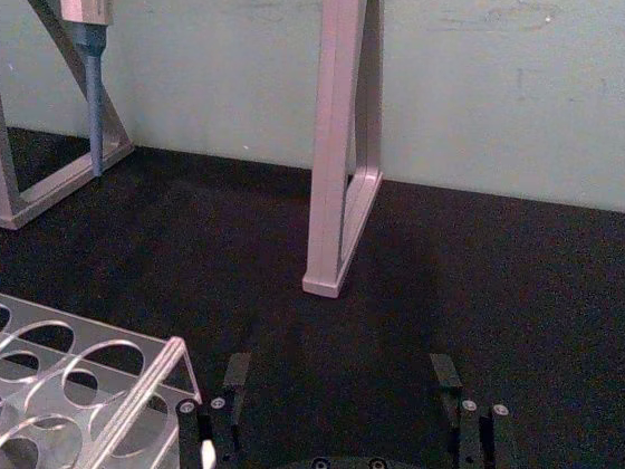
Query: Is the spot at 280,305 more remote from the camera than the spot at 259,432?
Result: yes
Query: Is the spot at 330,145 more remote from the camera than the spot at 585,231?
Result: no
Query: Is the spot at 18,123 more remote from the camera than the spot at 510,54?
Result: yes
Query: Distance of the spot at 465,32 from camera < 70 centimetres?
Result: yes
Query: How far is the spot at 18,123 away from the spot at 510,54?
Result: about 56.9 centimetres
